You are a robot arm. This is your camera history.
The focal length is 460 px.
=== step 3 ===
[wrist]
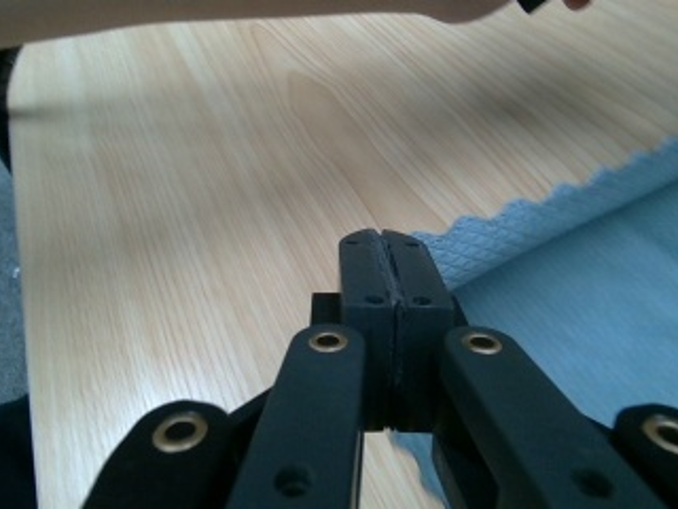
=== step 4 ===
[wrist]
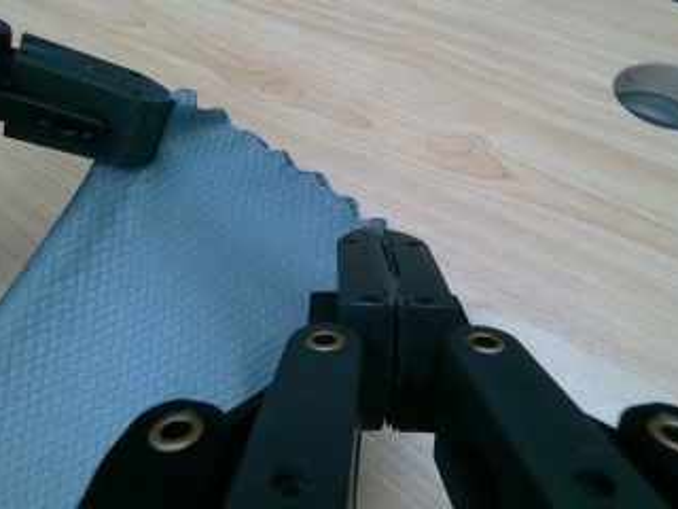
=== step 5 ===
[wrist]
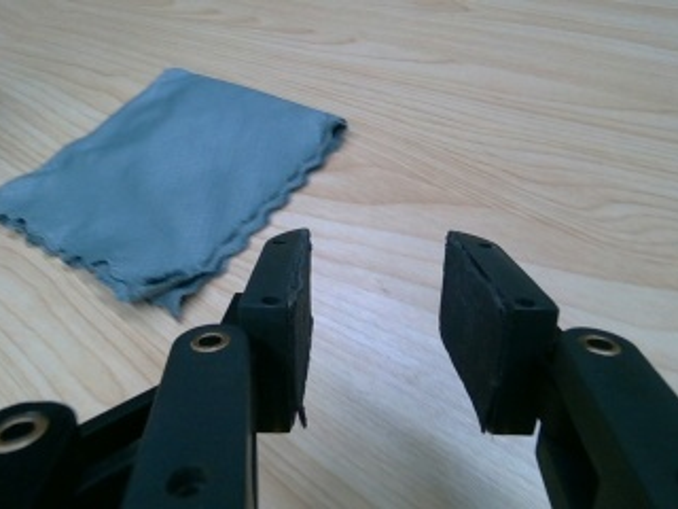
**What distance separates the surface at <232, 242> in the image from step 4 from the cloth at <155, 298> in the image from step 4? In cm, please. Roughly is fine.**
2 cm

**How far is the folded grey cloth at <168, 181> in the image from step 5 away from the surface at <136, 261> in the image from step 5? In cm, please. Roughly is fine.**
5 cm

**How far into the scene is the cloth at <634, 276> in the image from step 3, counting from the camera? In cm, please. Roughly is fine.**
16 cm

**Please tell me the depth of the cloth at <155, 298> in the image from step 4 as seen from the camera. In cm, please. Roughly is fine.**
11 cm

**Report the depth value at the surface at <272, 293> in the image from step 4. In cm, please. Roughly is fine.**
12 cm

